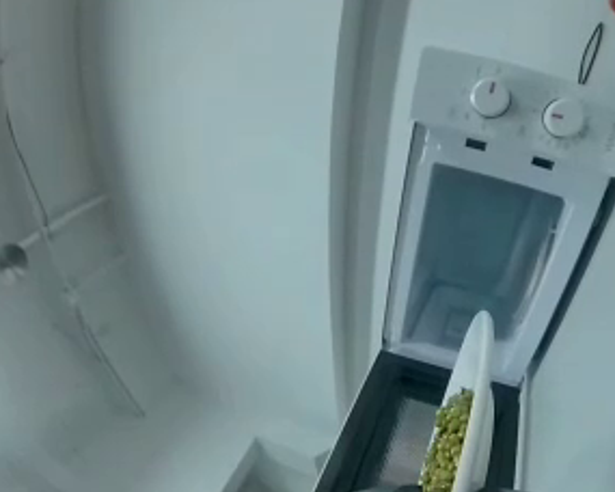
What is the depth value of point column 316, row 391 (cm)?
Depth: 197.0cm.
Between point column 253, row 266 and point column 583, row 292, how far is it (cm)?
Roughly 152.5cm in a straight line.
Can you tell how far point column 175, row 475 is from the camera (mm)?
Around 2101mm.
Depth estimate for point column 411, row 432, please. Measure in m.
The depth is 0.371m.
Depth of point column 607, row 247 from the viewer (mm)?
I'd estimate 266mm.
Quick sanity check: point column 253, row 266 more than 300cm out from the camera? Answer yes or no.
no
